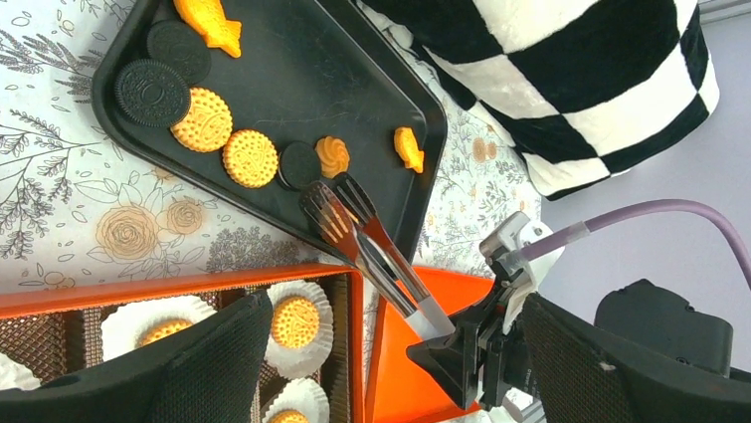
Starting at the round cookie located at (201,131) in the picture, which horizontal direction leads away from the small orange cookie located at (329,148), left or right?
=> left
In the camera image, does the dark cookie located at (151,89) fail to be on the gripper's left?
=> no
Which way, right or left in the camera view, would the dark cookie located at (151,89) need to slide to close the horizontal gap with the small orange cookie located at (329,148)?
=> right
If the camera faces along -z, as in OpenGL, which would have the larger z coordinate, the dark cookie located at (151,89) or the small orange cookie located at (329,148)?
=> the dark cookie
